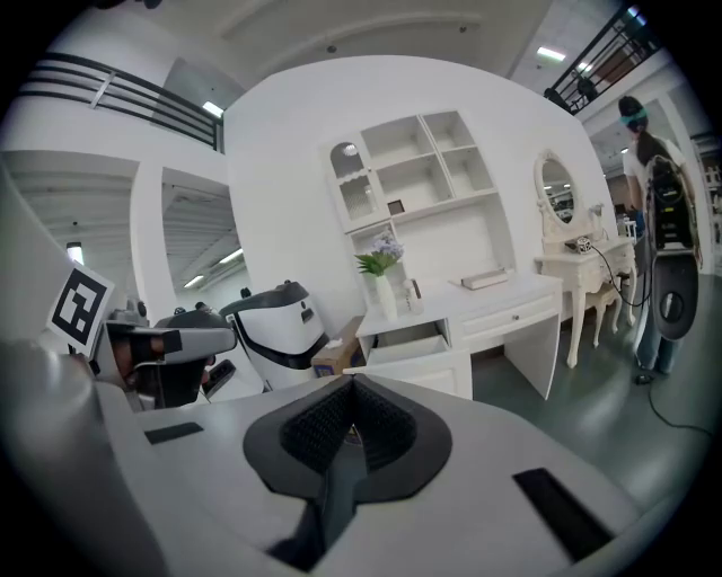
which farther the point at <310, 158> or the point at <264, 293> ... The point at <310, 158>.
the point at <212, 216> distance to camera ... 189 centimetres.
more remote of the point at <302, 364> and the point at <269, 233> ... The point at <269, 233>.
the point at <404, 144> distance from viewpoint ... 102 centimetres.
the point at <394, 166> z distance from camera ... 90 centimetres.
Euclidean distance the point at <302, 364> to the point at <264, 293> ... 45 centimetres.
